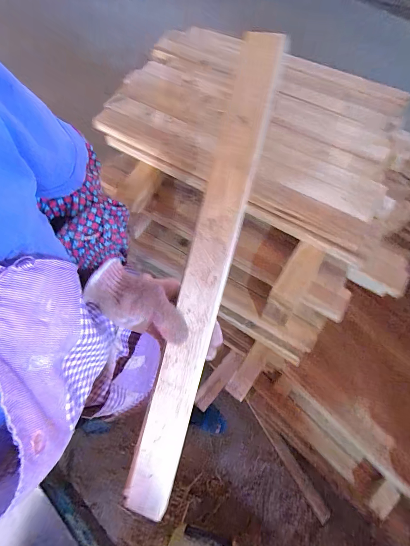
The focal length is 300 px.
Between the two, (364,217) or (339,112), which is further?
(339,112)

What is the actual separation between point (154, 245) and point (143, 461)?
38.3 cm

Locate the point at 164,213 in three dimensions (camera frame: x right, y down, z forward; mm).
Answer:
(-75, -109, 545)

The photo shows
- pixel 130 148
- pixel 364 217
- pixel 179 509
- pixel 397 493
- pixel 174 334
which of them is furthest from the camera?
pixel 179 509

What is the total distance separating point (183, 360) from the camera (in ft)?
1.009

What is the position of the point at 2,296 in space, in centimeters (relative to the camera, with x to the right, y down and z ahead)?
(-12.8, 1.5, 18.7)

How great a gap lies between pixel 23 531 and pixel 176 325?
393 millimetres

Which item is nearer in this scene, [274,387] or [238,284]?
[238,284]

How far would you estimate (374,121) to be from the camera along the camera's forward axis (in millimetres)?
534

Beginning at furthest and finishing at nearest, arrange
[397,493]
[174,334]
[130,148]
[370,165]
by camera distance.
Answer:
[397,493] → [130,148] → [370,165] → [174,334]

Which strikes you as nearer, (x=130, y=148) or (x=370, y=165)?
(x=370, y=165)

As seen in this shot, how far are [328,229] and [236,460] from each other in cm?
109.5

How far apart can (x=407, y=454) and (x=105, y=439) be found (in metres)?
1.047

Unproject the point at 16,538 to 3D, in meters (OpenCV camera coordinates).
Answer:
(-0.256, 0.361, 0.401)

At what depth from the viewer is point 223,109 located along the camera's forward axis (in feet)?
1.791

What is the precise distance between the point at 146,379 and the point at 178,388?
261 millimetres

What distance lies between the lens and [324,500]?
3.643 feet

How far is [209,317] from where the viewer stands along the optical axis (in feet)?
1.001

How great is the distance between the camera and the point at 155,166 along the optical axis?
531mm

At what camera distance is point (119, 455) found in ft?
3.883

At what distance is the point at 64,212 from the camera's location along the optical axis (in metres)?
0.343

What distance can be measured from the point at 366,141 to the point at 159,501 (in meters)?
0.606

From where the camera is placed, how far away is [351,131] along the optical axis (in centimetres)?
52.5
